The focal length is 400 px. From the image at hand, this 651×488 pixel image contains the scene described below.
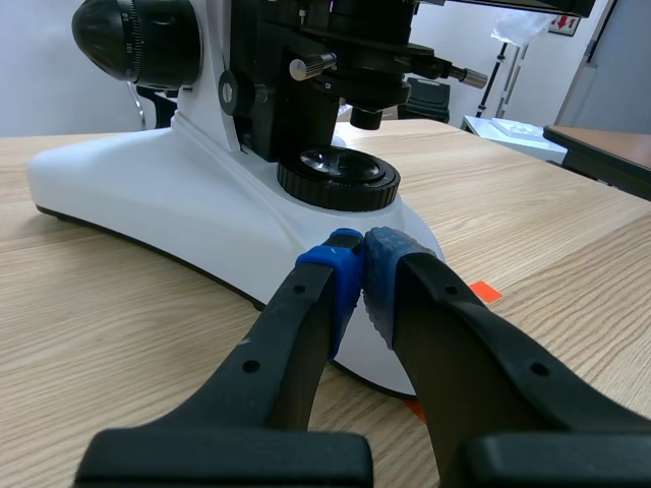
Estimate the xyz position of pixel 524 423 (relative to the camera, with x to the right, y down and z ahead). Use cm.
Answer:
(3.1, 2.8, 6.3)

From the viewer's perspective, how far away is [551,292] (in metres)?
0.301

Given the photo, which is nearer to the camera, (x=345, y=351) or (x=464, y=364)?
(x=464, y=364)

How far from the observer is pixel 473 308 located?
0.085 meters

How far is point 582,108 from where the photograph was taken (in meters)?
2.697

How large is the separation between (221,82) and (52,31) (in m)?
1.146

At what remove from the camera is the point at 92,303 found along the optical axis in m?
0.214

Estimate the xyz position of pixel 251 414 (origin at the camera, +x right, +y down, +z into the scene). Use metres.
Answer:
(-0.012, 0.025, 0.061)

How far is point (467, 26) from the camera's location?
2266mm

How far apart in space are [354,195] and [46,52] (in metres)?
1.228

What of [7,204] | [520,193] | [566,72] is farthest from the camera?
[566,72]

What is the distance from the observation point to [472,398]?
7.8 cm

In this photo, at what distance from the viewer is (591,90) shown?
8.660 ft

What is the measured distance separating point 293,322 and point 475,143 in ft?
2.215

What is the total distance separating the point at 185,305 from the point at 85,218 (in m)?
0.092

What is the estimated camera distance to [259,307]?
8.78 inches

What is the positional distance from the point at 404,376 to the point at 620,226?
0.410 meters

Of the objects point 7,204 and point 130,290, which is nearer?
point 130,290

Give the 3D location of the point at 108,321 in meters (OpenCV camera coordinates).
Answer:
(-0.114, 0.036, 0.205)

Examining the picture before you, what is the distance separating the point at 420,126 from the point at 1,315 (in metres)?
0.665

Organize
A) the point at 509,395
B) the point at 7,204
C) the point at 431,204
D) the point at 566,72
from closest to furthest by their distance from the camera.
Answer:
the point at 509,395 → the point at 7,204 → the point at 431,204 → the point at 566,72

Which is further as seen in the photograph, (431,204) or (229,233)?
(431,204)

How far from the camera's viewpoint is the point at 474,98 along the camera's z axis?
257.4cm
